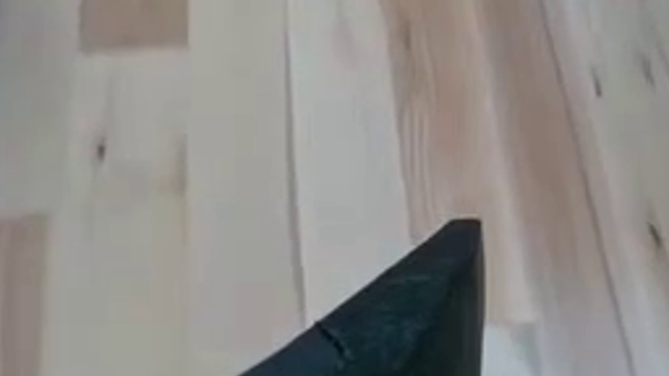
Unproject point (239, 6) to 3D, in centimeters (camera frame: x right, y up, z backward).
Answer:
(-4.2, 8.5, -41.0)

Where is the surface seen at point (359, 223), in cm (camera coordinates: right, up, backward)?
(1.2, -1.4, -36.0)

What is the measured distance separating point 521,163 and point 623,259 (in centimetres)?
6.1

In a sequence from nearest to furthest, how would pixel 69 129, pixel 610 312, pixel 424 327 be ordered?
1. pixel 424 327
2. pixel 610 312
3. pixel 69 129

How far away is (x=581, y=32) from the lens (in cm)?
39.2

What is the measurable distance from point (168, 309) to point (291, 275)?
0.153 feet

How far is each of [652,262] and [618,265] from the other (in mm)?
15

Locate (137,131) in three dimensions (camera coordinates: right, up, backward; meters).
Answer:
(-0.080, 0.024, -0.385)

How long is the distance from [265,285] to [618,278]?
0.142m

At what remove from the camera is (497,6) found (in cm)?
40.1

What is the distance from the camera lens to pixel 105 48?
1.324ft

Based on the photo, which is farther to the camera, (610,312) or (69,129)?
(69,129)

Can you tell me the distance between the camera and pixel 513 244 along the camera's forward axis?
0.351 metres

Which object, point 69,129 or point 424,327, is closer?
point 424,327

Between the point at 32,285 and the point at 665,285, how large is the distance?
24.7 centimetres

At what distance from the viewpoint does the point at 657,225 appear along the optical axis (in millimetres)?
349

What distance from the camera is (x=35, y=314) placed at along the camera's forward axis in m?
0.355

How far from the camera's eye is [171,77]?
1.298ft

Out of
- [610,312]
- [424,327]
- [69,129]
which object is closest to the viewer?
[424,327]

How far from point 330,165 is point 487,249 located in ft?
0.247

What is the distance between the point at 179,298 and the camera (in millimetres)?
353

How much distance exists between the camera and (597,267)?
0.344 m
